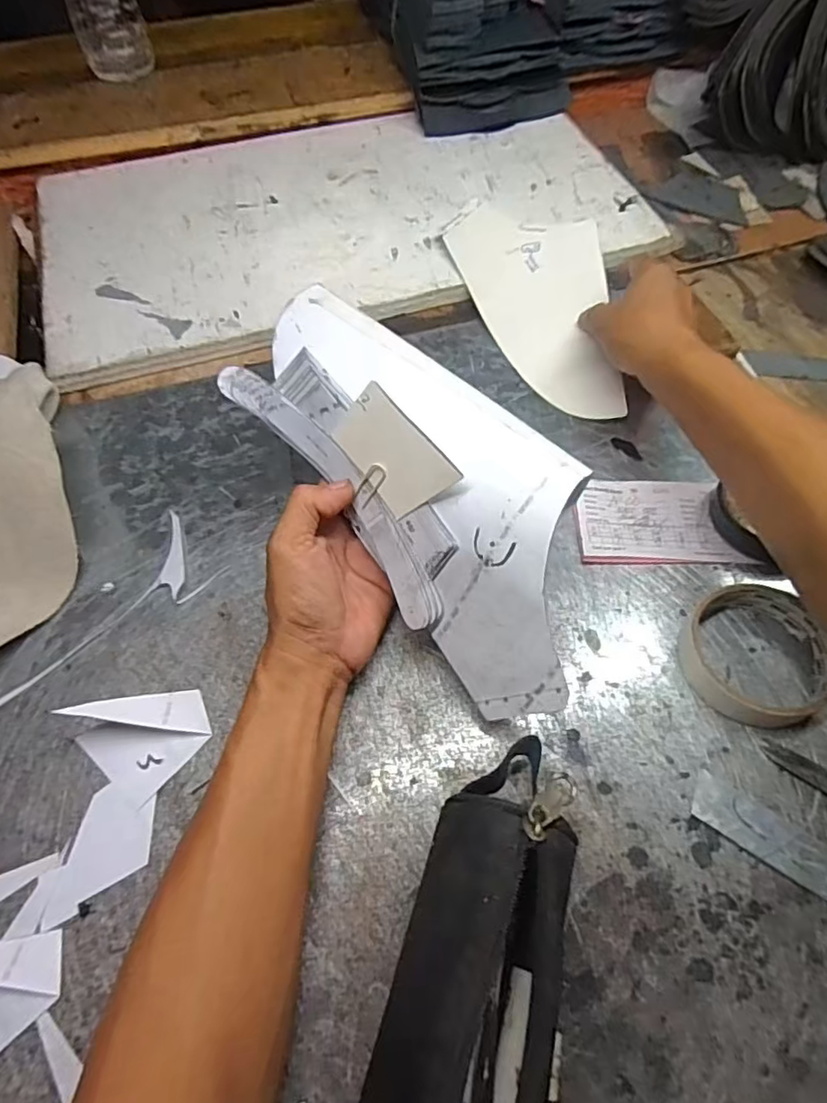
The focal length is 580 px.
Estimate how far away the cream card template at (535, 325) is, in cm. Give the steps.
Opposite edges: (589, 220), (589, 420)
Real size ~ 17.7 cm
Size in the image = 420 - 220 = 200 px
Depth = focal length * real size / size in the image = 580 * 17.7 / 200 = 51.3 cm
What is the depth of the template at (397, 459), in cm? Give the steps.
Opposite edges: (344, 411), (432, 502)
Real size ~ 6.9 cm
Size in the image = sqrt((432 - 344)**2 + (502 - 411)**2) = 127 px
Depth = focal length * real size / size in the image = 580 * 6.9 / 127 = 31.5 cm
